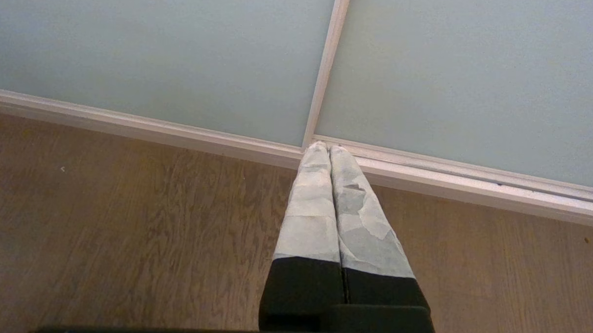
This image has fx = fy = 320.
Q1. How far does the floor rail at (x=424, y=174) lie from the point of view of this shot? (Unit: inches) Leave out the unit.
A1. 29.5

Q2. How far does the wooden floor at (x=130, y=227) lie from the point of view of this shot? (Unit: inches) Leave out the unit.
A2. 27.6

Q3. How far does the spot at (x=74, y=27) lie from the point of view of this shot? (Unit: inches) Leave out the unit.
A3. 19.1

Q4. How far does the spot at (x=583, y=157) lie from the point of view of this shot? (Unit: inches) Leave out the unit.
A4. 24.8

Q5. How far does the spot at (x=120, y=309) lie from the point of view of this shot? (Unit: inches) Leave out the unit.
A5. 24.8

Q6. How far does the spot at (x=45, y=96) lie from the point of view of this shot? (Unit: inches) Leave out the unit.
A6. 27.6

